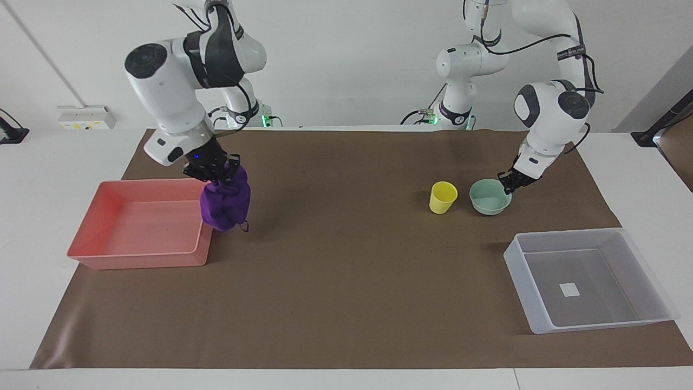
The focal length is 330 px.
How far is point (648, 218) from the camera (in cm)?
105.0
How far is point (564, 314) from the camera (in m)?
0.86
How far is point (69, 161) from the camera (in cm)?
112.7
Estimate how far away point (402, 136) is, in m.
1.24
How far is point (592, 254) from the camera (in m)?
0.97
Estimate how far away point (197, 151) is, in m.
0.66
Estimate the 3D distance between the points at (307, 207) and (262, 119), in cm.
49.5
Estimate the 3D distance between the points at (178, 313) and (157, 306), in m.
0.06
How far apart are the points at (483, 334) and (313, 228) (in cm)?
53.3
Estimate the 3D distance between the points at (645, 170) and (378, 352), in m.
1.15
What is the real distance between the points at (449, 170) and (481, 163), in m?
0.12
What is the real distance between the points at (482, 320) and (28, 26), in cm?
215.1
